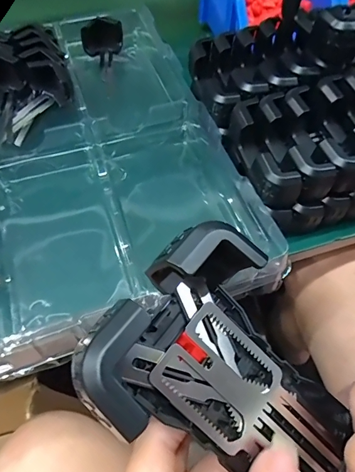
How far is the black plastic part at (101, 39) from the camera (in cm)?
42.3
